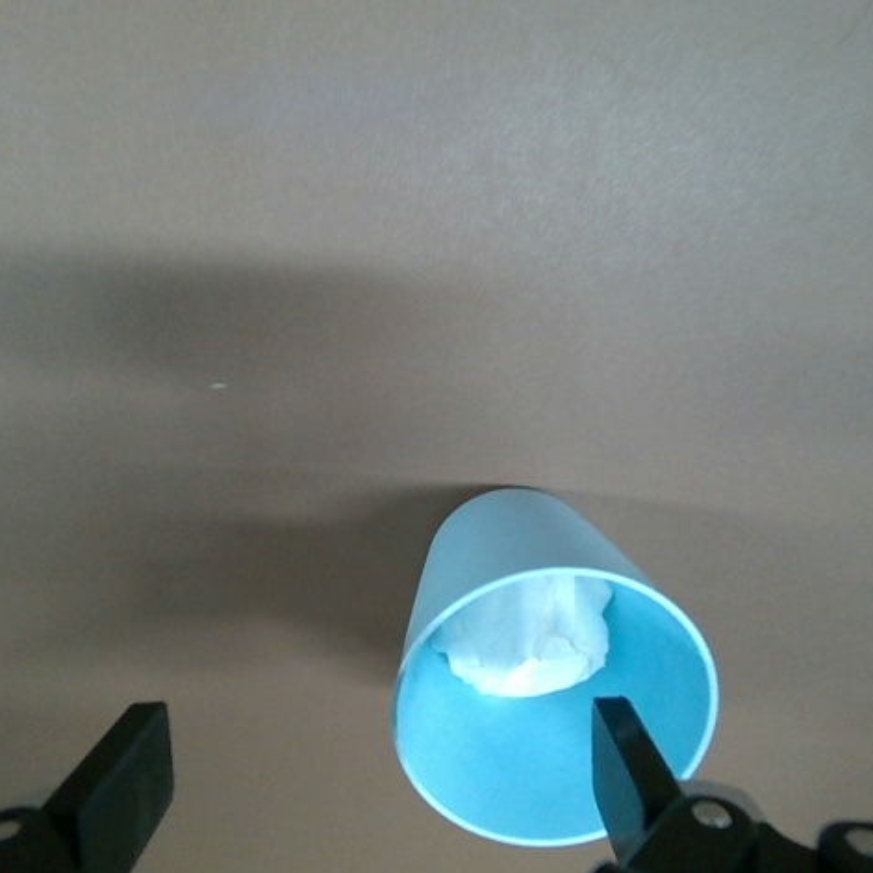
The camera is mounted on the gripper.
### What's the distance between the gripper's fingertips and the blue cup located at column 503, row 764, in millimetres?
roughly 50 mm

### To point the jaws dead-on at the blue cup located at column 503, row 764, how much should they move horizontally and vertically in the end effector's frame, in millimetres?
right by 31 mm; down by 29 mm

